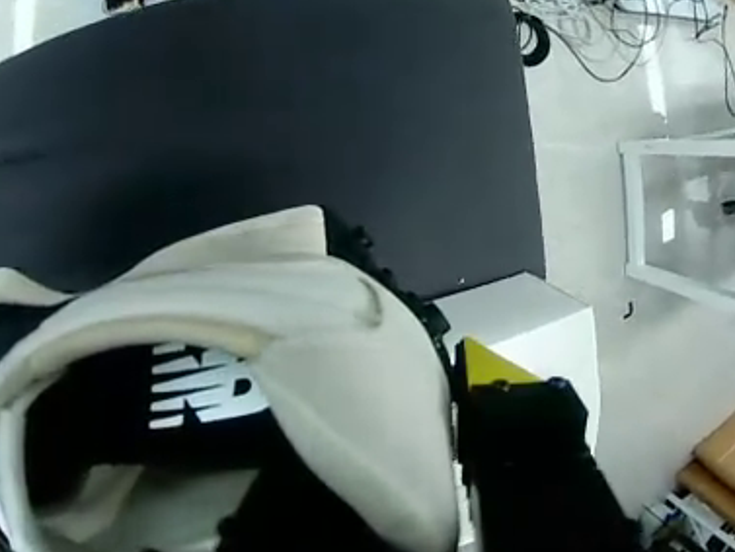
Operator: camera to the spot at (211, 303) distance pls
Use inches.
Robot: roughly 3.4 inches
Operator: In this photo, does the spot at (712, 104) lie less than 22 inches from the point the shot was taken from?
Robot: no
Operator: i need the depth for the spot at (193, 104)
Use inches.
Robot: roughly 15.5 inches
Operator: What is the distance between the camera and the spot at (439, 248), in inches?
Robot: roughly 18.8 inches
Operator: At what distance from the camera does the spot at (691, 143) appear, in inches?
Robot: roughly 37.2 inches
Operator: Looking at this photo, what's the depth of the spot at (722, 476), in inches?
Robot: roughly 71.8 inches
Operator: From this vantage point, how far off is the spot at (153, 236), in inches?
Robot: roughly 16.8 inches
